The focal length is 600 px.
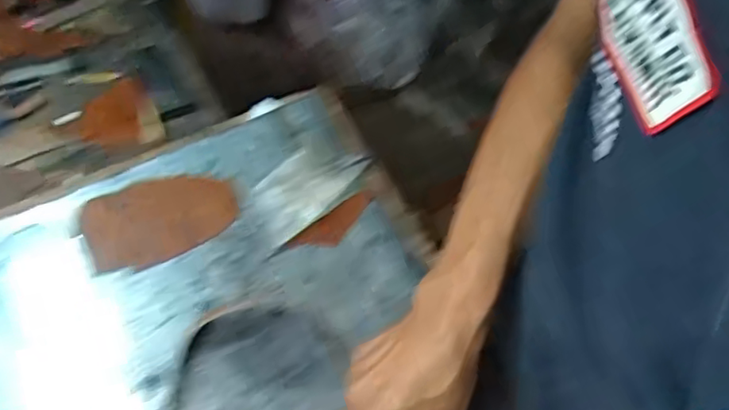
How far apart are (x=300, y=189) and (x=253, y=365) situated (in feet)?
0.597

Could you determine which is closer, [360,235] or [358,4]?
[360,235]

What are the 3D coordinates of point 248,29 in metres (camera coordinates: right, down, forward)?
(-0.409, -0.621, 2.080)

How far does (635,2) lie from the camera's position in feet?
0.837

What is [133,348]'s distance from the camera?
0.511 metres

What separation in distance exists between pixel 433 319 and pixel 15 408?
0.348 metres

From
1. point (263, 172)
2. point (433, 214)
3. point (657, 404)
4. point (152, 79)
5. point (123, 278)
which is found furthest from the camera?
point (433, 214)

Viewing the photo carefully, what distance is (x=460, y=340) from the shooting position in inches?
15.60

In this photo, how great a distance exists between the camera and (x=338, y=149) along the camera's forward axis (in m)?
0.626

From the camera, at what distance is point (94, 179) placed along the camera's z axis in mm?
630

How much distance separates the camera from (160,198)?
1.958 feet

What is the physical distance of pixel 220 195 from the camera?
0.597 metres

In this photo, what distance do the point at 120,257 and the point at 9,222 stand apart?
131 mm

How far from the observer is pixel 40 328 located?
529mm

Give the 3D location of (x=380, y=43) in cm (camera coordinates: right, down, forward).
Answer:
(4.8, -49.5, 182.3)

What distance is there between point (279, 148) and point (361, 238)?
0.145 m

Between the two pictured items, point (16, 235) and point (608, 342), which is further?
point (16, 235)

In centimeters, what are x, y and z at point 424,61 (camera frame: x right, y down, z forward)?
(18.6, -45.0, 188.0)

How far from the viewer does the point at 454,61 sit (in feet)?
6.305

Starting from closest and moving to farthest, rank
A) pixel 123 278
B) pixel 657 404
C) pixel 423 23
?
pixel 657 404, pixel 123 278, pixel 423 23

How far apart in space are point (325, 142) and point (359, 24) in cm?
124.9

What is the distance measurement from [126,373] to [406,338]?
0.805 ft
